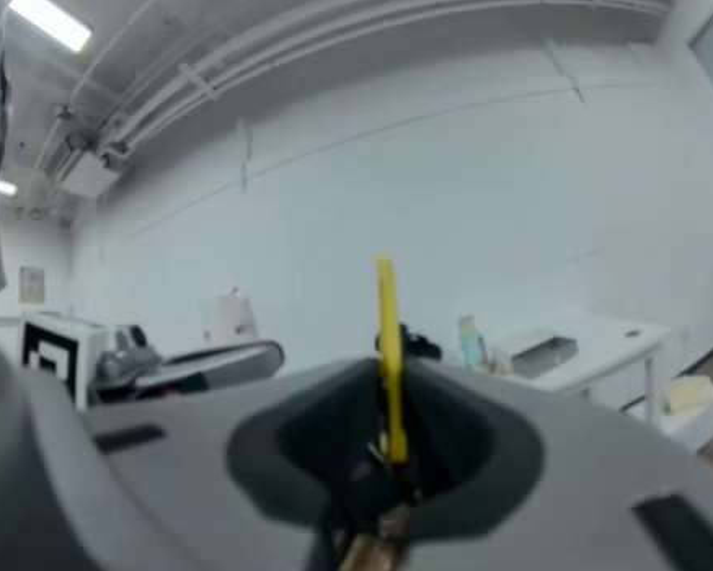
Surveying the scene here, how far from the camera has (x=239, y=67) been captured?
120.1 cm

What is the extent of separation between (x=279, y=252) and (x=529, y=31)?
2.509 meters

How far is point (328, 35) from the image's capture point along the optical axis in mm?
1083

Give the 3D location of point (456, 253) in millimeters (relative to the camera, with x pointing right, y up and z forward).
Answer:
(531, 161, 1236)

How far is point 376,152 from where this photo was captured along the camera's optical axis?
4.424 ft

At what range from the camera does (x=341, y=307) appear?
1.448 metres

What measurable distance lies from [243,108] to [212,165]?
56.9cm

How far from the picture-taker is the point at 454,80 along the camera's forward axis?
3.943 ft

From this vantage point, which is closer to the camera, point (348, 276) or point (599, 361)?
point (599, 361)

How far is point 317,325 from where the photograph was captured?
1501mm

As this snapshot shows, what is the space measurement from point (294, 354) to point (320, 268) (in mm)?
573

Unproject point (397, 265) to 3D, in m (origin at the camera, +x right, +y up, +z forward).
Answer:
(0.224, 0.110, 1.337)

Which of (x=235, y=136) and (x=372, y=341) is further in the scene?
(x=235, y=136)

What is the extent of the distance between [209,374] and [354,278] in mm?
1265

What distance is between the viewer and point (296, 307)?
1.542 metres

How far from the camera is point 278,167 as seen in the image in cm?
156.8

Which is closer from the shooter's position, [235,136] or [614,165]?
[614,165]

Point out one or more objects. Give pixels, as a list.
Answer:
- box (542, 353)
